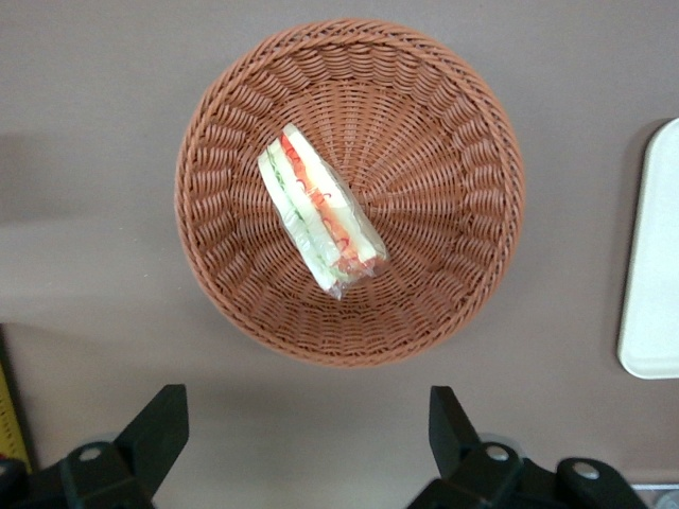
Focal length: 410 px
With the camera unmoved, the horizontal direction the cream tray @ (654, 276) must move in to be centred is left.
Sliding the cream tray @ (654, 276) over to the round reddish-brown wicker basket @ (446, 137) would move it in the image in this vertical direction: up.
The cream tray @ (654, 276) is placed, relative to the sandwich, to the right in this shot.
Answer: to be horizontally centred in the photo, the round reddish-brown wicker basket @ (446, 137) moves left.
